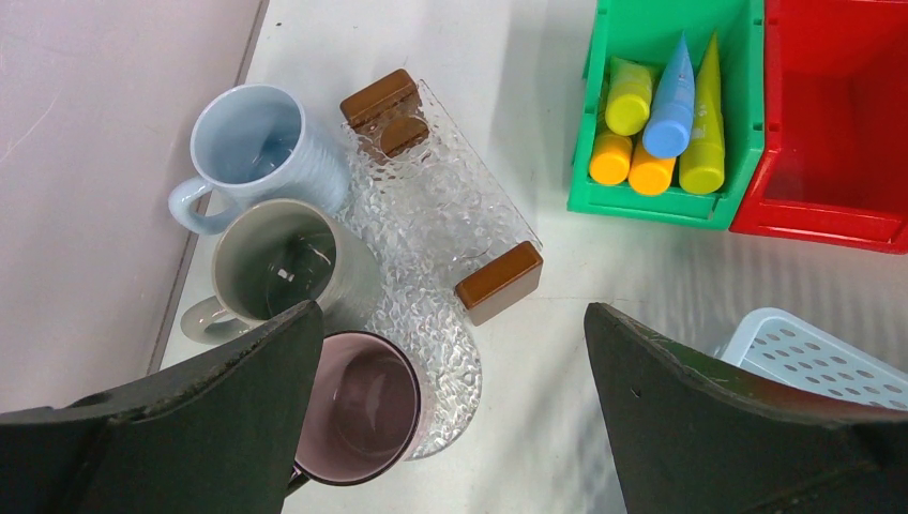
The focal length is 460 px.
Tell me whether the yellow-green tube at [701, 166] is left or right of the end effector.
right
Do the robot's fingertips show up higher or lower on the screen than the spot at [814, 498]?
higher
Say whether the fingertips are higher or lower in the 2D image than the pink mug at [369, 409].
higher
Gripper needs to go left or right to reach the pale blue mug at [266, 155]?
left
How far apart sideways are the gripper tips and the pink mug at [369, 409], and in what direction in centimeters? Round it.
6 to the left
